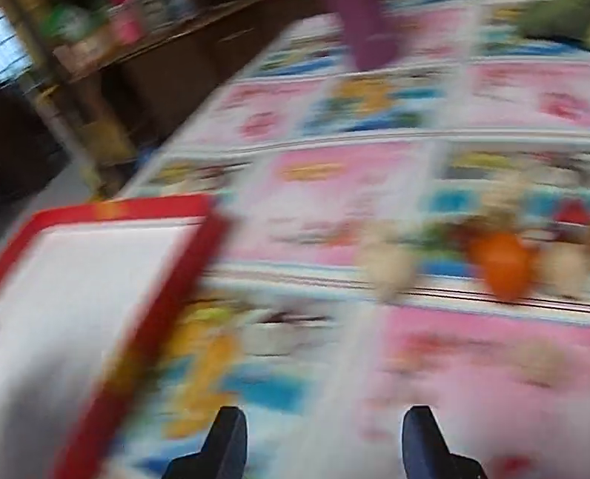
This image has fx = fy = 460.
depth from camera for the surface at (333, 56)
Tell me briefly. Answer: Close to 53.8 cm.
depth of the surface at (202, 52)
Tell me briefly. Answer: Looks like 146.5 cm.
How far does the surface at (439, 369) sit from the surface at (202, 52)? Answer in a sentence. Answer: I'd say 151.0 cm.
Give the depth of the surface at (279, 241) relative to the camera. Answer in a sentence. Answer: The camera is 30.3 cm from the surface at (279, 241).
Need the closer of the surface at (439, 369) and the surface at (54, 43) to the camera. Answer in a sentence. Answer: It's the surface at (439, 369).
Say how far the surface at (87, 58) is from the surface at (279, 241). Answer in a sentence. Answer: That's roughly 191.5 cm.
